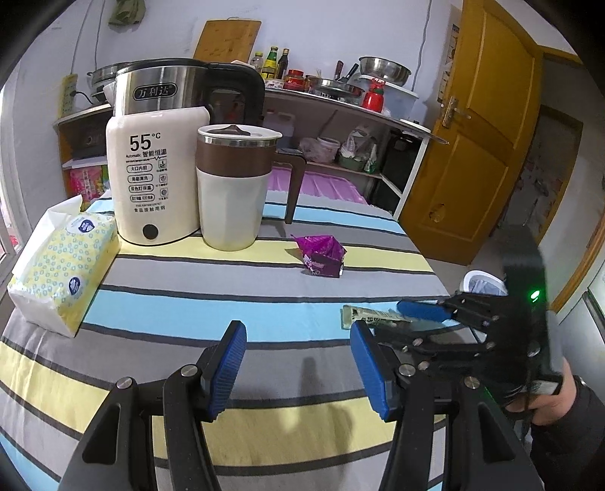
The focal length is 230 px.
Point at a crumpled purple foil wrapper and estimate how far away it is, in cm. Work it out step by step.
Position in the image: (321, 255)
Edge pixels: (301, 256), (345, 256)
Size in the image = 345 - 301 = 44 px
Actual size: about 4.9 cm
Distance from the camera = focal length * actual size / size in the image = 230 * 4.9 / 44 = 25.6 cm
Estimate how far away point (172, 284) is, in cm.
21.0
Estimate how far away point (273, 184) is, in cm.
92.4
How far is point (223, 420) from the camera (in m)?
0.129
